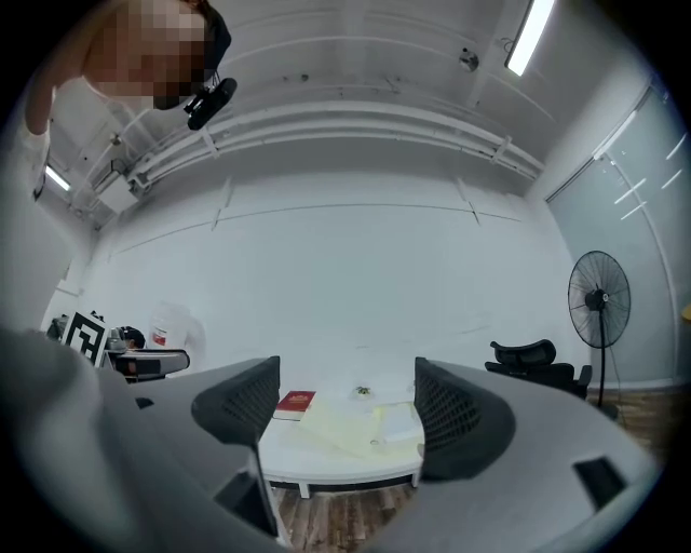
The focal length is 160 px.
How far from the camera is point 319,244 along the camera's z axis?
1.140 metres

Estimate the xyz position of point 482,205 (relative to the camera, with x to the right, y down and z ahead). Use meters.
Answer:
(1.439, -0.760, 1.345)

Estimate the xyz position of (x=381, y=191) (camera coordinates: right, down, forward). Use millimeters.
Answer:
(316, -761, 1329)

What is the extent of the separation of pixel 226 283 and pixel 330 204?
1009 mm

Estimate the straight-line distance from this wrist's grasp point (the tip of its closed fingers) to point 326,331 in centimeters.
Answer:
89.7

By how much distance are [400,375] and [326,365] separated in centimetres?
44.5

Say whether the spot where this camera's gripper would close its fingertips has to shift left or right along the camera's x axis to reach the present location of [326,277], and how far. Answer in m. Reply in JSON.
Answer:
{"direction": "left", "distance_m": 0.121}

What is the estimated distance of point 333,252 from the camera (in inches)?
44.21

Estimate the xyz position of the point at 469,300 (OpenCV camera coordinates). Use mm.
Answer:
(903, 171, 1024)

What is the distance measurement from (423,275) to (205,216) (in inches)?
77.90

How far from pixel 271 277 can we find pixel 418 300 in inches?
39.42

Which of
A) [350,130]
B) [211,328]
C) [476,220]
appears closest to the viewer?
[211,328]

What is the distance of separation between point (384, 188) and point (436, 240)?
65.3 cm

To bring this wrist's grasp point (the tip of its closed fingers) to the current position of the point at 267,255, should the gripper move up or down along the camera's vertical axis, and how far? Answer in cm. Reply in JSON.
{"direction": "up", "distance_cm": 21.3}

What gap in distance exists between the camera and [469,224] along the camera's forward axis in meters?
1.255

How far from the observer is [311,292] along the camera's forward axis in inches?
40.52

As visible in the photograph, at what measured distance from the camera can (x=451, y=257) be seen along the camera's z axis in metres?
1.136

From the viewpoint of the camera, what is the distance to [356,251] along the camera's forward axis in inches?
44.51

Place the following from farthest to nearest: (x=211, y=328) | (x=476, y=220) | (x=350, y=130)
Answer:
1. (x=476, y=220)
2. (x=350, y=130)
3. (x=211, y=328)

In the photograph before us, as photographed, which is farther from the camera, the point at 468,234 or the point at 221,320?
the point at 468,234

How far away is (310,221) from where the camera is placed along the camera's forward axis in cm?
120.1

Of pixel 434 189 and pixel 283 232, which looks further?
pixel 434 189

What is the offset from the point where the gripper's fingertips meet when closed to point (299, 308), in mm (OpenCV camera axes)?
(-285, 141, 887)

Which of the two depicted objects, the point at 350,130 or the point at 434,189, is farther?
the point at 434,189

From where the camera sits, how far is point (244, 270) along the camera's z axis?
106.5 cm

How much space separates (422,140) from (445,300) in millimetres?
1421

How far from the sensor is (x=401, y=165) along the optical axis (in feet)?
4.877
